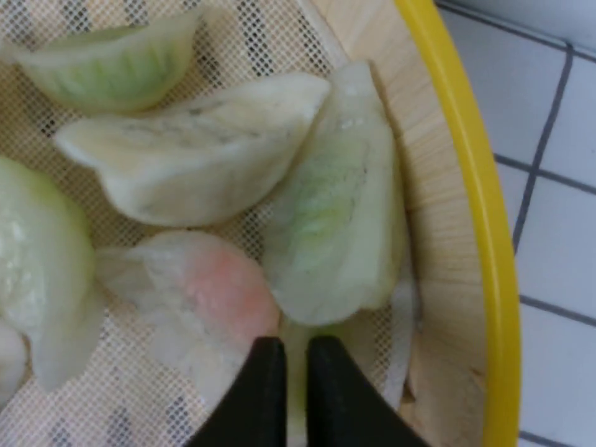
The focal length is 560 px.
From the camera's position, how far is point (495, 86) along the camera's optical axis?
18.3 cm

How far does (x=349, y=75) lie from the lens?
4.90 inches

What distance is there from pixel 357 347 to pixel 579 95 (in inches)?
4.58

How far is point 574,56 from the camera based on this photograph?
7.23 inches

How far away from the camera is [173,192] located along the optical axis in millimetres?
111

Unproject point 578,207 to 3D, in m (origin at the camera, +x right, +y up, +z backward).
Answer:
(0.089, 0.005, -0.184)

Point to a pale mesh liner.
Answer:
[133, 385]

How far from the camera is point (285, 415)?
86 mm

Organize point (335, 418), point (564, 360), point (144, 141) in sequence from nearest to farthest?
point (335, 418) → point (144, 141) → point (564, 360)

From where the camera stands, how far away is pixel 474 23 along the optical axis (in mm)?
181

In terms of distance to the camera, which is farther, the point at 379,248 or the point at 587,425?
the point at 587,425

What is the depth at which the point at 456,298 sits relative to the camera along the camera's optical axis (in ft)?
0.38

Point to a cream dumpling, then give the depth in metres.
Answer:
[195, 167], 0.110 metres

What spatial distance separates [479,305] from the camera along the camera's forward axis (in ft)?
0.35

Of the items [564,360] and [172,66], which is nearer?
[172,66]

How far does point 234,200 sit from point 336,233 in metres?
0.02

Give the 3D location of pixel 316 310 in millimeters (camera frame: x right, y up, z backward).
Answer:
(4, -18, -118)

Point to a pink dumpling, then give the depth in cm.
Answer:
(215, 292), 12.1 cm

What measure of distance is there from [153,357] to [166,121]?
2.21 inches

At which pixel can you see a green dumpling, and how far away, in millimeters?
(333, 218), 120 millimeters

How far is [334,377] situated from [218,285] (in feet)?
0.13
